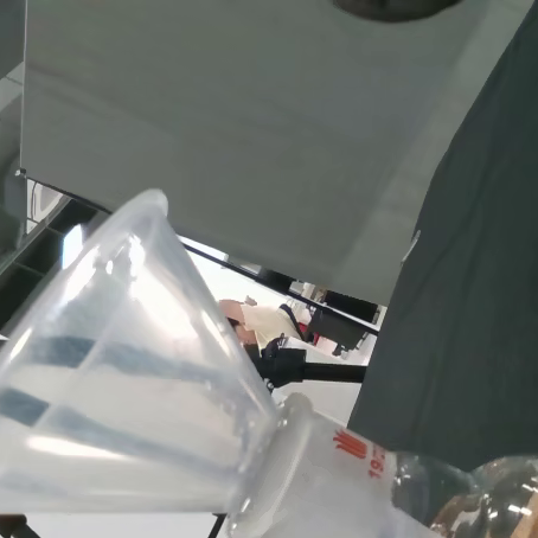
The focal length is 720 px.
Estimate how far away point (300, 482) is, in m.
0.117
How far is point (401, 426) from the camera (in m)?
0.455
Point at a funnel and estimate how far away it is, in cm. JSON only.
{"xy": [123, 402], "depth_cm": 10.7}
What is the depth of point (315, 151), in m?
1.857
